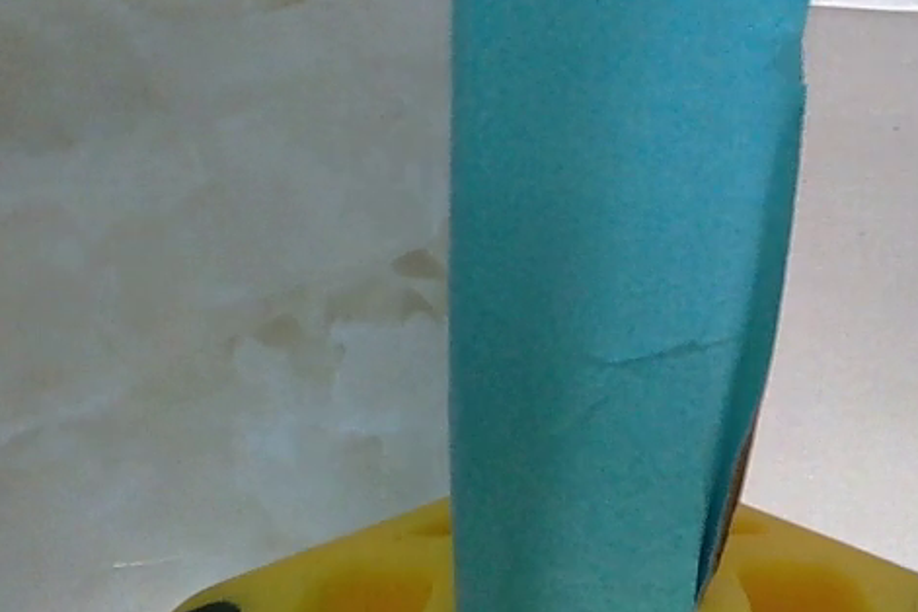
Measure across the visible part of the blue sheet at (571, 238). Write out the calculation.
Real span: about 2.5 cm
Edges: (453, 238), (786, 240)
Span in pixels = sqrt((786 - 453)^2 + (240 - 238)^2) = 333 px
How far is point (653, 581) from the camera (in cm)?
6.1
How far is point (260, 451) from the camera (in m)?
0.18
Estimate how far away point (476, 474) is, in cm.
5.7
